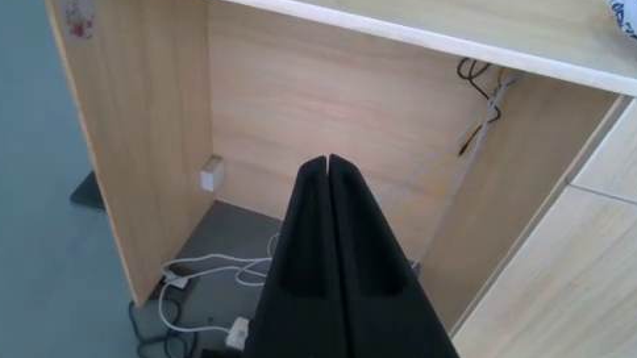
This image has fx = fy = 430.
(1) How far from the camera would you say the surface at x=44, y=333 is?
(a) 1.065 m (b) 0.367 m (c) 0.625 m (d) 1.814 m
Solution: a
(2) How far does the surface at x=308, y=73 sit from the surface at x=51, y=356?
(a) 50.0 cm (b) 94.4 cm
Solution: b
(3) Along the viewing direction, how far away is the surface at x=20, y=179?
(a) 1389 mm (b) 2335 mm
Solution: a
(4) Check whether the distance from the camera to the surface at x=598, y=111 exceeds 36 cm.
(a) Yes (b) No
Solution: a
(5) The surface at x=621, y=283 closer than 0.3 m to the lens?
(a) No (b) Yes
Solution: a
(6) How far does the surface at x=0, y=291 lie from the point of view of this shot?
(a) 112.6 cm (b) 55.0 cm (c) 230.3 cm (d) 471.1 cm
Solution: a
